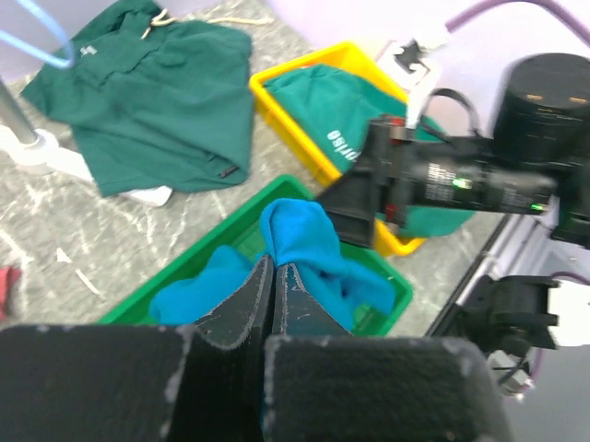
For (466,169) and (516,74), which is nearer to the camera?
(516,74)

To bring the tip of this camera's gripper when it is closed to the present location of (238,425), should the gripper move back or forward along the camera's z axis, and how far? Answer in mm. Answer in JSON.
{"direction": "back", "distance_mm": 85}

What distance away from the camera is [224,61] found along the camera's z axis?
23.99 inches

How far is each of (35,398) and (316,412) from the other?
0.024m

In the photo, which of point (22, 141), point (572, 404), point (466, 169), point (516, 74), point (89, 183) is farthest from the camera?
point (572, 404)

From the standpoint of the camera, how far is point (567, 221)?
0.848 feet

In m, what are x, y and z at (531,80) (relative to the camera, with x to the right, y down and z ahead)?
(0.147, -0.089, 0.221)

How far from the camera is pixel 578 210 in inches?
9.87

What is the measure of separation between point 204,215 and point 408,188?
0.325 m

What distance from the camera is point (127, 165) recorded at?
50.6 centimetres

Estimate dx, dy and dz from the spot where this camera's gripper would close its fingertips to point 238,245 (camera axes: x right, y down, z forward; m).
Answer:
(-0.072, 0.013, 0.361)

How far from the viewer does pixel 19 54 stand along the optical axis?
53.4cm

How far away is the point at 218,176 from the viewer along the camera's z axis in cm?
54.8

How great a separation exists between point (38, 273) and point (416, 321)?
0.509 m

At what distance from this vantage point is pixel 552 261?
0.654 metres

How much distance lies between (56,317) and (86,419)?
1.575ft

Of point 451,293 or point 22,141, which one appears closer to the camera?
point 22,141

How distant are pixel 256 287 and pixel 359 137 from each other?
54.4 centimetres

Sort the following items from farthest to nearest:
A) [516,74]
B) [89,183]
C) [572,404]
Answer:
[572,404] > [89,183] > [516,74]

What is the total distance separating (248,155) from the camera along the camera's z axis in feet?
1.832

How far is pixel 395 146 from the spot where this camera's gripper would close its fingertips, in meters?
0.171

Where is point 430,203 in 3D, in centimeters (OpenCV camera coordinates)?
(11.4, -1.6, 29.8)

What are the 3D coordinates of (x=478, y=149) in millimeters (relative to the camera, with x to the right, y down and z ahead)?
(144, -57, 279)

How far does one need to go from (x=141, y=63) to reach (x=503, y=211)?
0.546m

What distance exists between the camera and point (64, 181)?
49.2 cm

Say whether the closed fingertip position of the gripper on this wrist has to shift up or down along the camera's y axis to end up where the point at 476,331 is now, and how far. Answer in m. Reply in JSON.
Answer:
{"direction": "down", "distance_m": 0.133}
